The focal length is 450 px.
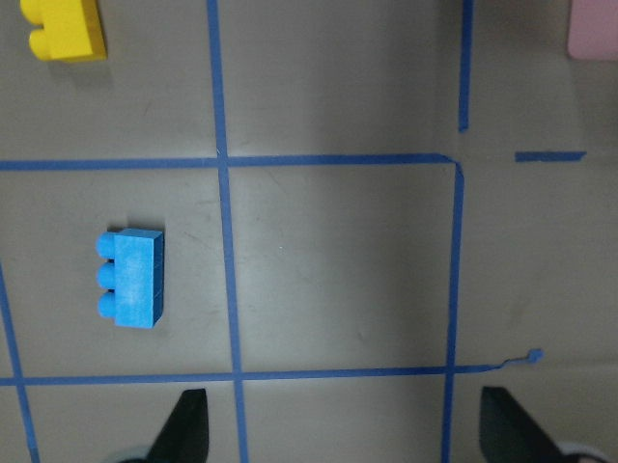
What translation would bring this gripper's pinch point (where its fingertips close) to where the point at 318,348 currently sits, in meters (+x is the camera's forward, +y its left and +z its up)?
(0.338, 0.005, -0.071)

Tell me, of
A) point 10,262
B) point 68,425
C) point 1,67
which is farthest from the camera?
point 68,425

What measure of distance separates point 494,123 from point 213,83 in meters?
0.279

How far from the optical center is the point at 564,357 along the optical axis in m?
0.513

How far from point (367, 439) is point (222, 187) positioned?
33.8 centimetres

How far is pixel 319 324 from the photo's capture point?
49.1 centimetres

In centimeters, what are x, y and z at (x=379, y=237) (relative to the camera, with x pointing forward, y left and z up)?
(47.1, -7.2, -0.5)

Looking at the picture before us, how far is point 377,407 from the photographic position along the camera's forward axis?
0.518 m

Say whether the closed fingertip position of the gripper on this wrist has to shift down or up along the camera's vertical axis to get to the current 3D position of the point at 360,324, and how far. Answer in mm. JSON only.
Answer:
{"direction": "down", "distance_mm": 43}

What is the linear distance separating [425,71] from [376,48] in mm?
53

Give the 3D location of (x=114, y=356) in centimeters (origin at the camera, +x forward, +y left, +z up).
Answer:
(49.1, 21.6, -13.5)

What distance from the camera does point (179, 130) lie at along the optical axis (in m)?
0.437

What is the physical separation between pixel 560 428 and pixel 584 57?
0.419m

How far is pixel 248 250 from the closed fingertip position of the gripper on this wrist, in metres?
0.321

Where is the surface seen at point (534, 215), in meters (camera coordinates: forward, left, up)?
(0.472, -0.235, 0.019)

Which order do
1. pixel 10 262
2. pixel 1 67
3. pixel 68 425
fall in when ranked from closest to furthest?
1. pixel 1 67
2. pixel 10 262
3. pixel 68 425

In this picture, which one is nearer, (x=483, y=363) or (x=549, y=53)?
(x=549, y=53)

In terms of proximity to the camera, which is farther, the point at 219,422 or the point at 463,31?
the point at 219,422

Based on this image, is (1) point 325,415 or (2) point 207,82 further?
(1) point 325,415

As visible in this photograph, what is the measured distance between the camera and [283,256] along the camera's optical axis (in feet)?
1.547

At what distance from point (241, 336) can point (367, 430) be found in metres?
0.188

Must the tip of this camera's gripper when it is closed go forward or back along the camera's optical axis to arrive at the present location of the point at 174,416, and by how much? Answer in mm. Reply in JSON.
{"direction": "back", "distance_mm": 34}

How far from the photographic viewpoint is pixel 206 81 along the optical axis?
1.402 ft

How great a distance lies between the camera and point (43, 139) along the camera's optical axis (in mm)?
434

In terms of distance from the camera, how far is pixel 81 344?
1.595 feet

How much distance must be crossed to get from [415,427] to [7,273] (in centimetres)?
48.1

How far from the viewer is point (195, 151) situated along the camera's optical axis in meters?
0.442
